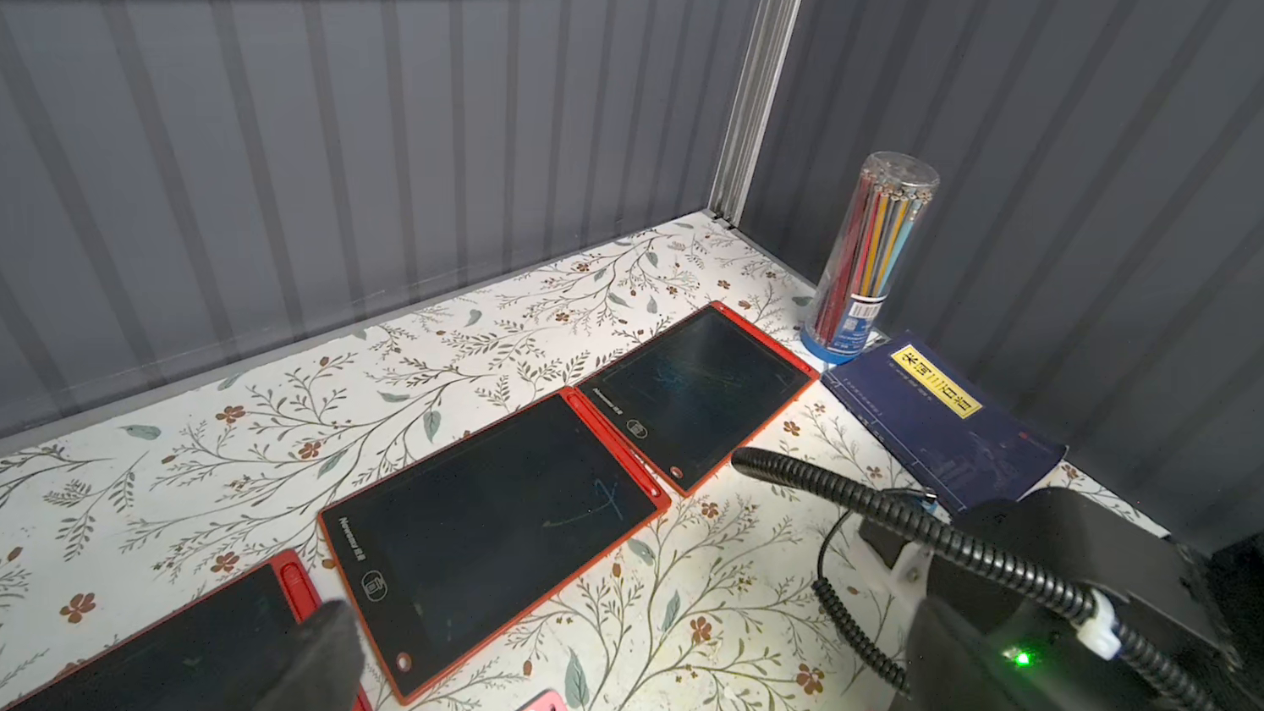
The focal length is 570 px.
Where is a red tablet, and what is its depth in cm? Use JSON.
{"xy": [463, 540], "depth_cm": 40.0}
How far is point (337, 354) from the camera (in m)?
0.515
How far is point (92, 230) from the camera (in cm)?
40.2
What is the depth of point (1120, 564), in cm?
18.7
